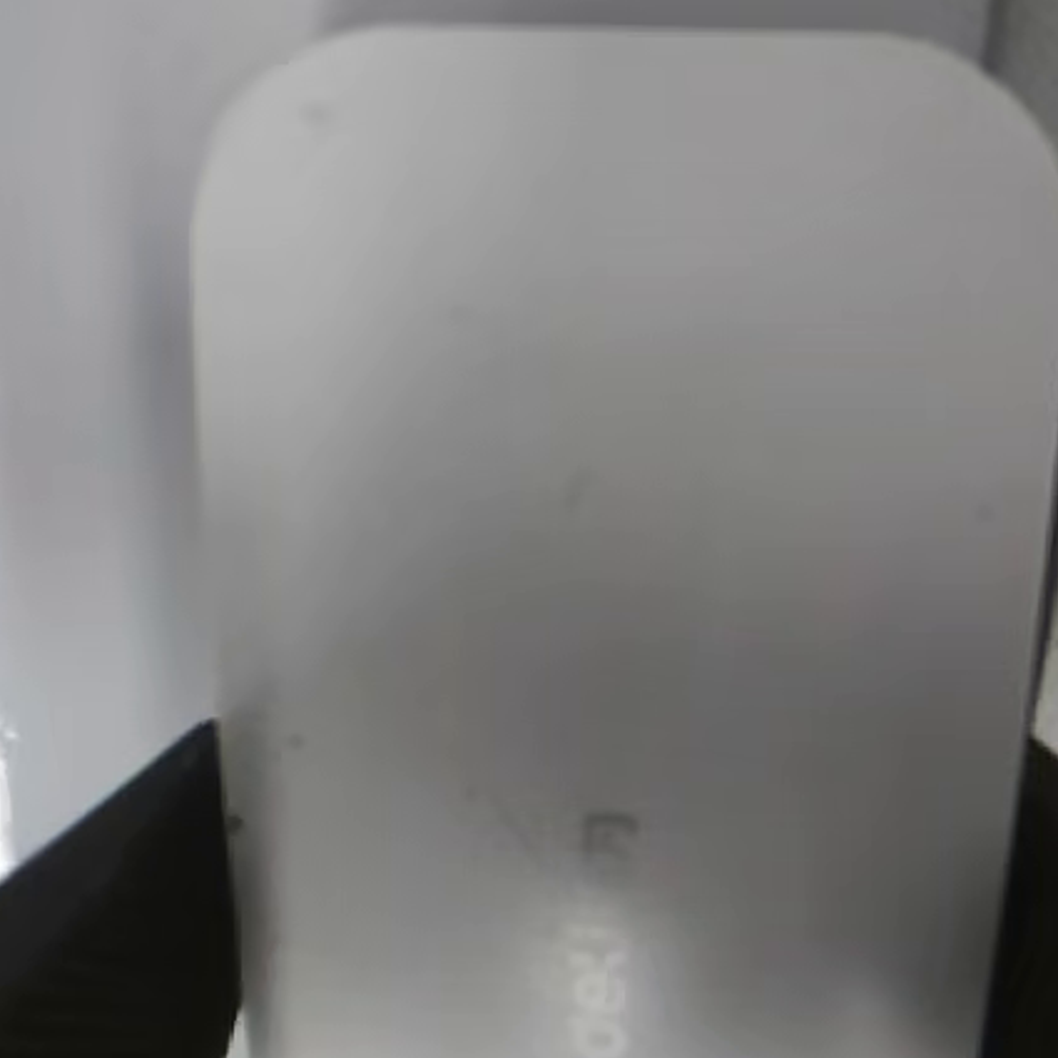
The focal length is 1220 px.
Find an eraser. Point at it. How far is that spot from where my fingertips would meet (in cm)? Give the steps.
Where the fingertips would meet: pixel (593, 793), depth ≈ 12.1 cm
Eraser: pixel (641, 558), depth ≈ 9.3 cm
Forward = object depth − fingertip depth = 9.3 − 12.1 = -2.8 cm
Right of the fingertips ≈ 0.4 cm
Down from the fingertips ≈ -2.4 cm
Distance = √(forward² + right² + down²) = √((-2.8)² + 0.4² + (-2.4)²) = 3.7 cm
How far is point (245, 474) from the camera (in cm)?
9.4
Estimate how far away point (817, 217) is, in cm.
8.6
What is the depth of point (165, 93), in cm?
11.6
